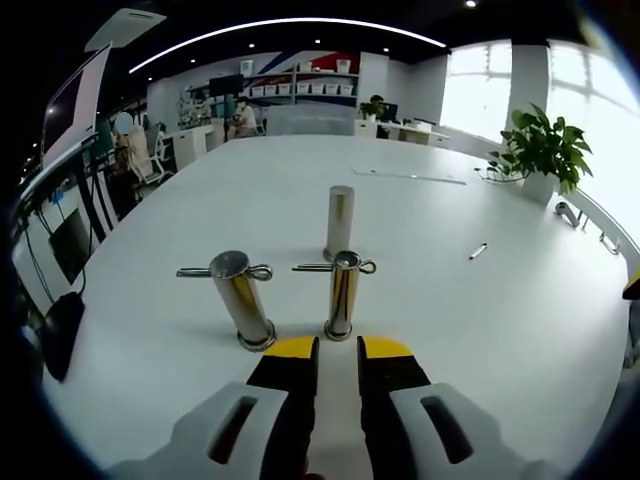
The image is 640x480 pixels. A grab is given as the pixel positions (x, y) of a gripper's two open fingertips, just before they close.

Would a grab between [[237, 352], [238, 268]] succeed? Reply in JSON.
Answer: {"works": true}

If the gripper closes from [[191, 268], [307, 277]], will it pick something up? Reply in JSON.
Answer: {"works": false, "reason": "slips"}

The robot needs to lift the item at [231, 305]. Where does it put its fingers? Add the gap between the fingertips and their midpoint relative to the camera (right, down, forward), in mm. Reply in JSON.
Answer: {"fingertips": [[175, 299], [306, 310]], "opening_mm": 83, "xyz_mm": [-56, 34, 102]}

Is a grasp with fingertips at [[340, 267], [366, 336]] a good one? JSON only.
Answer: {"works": true}

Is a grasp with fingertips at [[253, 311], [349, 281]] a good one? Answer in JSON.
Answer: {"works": false, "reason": "blocked"}

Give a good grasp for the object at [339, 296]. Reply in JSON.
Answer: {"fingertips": [[318, 323], [368, 276]]}

